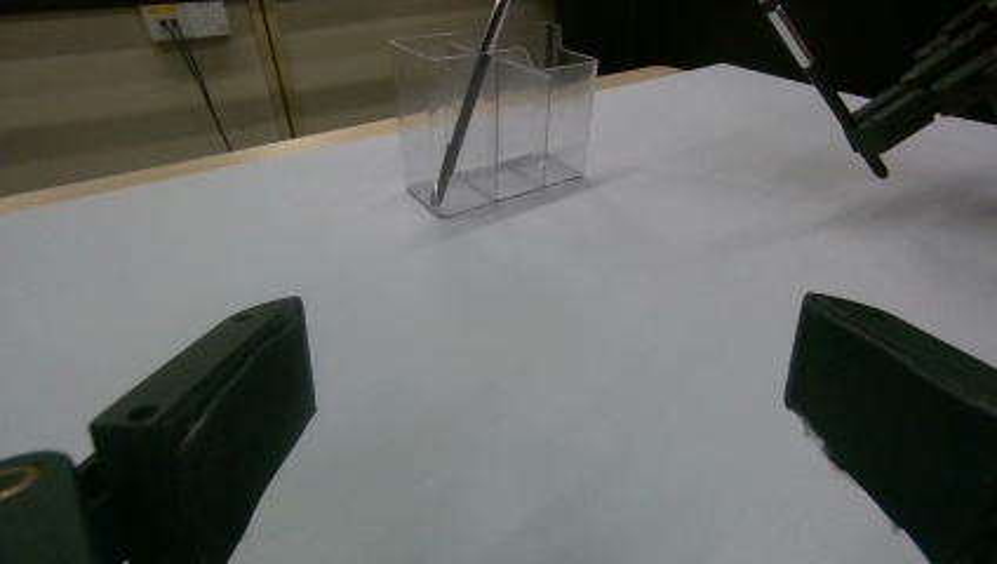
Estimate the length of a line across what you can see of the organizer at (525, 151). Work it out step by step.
Physical size ≈ 13.1 cm
Opposite edges: (401, 129), (591, 110)
Apparent size = √((591 − 401)² + (129 − 110)²) = 191 px
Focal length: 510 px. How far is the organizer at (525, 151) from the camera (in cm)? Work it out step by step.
Depth = focal length × physical size / apparent size = 510 × 13.1 / 191 = 35.0 cm
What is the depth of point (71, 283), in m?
0.28
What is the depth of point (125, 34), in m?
1.11
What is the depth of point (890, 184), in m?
0.39
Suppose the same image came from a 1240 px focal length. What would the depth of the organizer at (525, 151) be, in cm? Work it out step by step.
Depth = focal length × physical size / apparent size = 1240 × 13.1 / 191 = 85.0 cm
